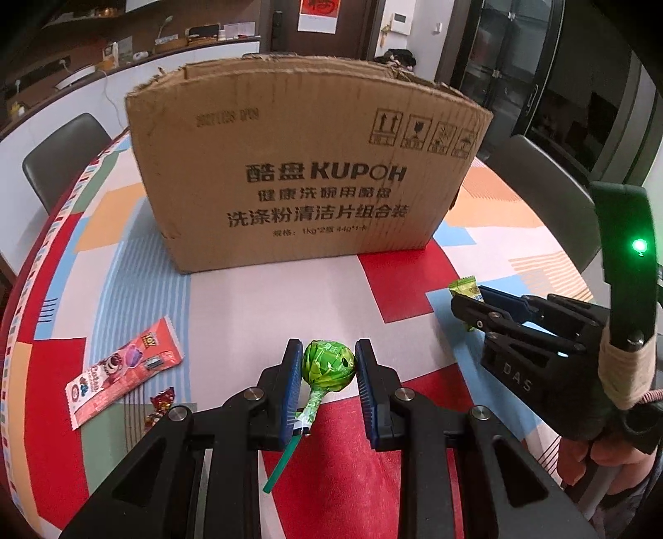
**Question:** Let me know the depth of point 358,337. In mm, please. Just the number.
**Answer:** 178

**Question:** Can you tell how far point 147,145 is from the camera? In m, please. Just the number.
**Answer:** 0.095

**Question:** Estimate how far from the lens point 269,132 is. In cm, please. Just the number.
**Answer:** 11.4

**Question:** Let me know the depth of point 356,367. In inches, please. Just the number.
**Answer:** 4.2

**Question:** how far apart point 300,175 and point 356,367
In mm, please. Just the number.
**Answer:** 111

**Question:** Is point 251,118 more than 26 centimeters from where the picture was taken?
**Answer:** no

